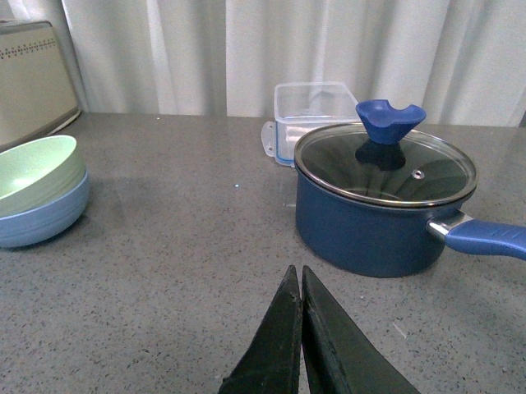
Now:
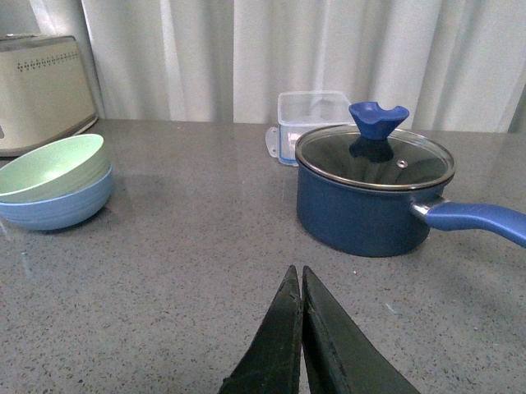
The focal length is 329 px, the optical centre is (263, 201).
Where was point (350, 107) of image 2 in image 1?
[357, 107]
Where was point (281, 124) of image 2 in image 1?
[278, 121]
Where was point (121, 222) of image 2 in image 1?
[99, 236]
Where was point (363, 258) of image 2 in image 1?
[371, 279]
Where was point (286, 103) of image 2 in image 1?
[283, 95]
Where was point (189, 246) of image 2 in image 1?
[175, 265]
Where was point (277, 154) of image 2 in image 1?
[274, 153]
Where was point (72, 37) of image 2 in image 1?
[48, 22]
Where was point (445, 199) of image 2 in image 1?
[465, 215]
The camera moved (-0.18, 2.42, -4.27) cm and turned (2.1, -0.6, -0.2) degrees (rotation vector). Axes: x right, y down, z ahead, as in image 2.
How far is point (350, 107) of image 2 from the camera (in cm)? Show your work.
Same point in image 1: (357, 107)
Lens distortion: small
Without the rotation = (357, 107) rotated by (-2.1, 0.6, 0.2) degrees = (360, 120)
Shift in y = 120 - 107 = 13 px
Pixels from centre = 120 - 201 = -81 px
Depth = (focal length * move down - pixels from centre * move ahead) / shift = (329 * 2.42 - (-81) * (-4.27)) / 13 = (796.18 - 345.87) / 13 = 450.31 / 13 = 34.6 cm
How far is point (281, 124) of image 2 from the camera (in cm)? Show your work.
Same point in image 1: (278, 121)
Lens distortion: small
Without the rotation = (278, 121) rotated by (-2.1, 0.6, 0.2) degrees = (282, 134)
Shift in y = 134 - 124 = 10 px
Pixels from centre = 134 - 201 = -67 px
Depth = (focal length * move down - pixels from centre * move ahead) / shift = (329 * 2.42 - (-67) * (-4.27)) / 10 = (796.18 - 286.09) / 10 = 510.09 / 10 = 51.0 cm
